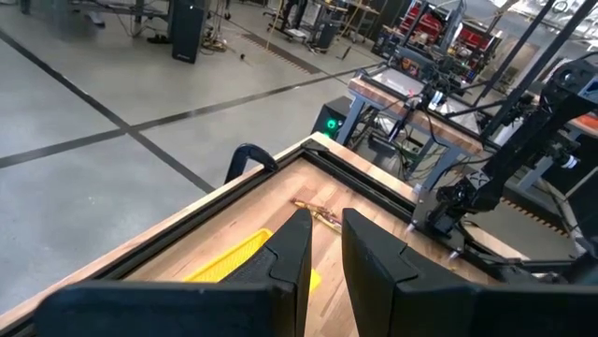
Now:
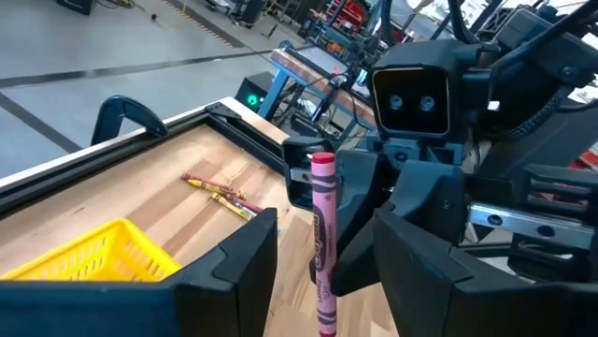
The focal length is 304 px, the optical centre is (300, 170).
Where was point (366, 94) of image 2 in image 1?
[444, 112]
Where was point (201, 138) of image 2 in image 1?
[300, 169]
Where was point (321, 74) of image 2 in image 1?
[397, 97]
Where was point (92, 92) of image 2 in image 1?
[201, 127]
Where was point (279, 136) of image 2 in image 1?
[360, 163]
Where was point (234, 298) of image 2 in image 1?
on the gripper
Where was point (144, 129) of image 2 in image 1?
[262, 166]
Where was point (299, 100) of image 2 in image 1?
[376, 119]
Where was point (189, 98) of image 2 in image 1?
[274, 126]
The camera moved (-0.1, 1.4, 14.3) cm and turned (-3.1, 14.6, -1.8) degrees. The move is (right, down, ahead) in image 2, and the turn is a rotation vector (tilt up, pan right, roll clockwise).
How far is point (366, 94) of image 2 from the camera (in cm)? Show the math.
Match in image 1: (444, 112)
Lens distortion: small
Corrected for the turn = (444, 112) rotated by (3.1, -14.6, 1.8) degrees = (361, 103)
Disparity in y = 103 - 94 = 9 px, too small to triangulate
Depth ≈ 164.8 cm
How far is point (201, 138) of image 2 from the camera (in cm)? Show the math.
Match in image 1: (300, 169)
Lens distortion: small
Corrected for the turn = (300, 169) rotated by (3.1, -14.6, 1.8) degrees = (221, 151)
Disparity in x = 221 - 201 = 20 px
Pixels from centre = 221 - 300 = -79 px
Depth = (focal length · move right - pixels from centre · move ahead) / disparity = (304 · (-0.1) - (-79) · 14.3) / 20 = (-30.4 - (-1129.7)) / 20 = 1099.3 / 20 = 55.0 cm
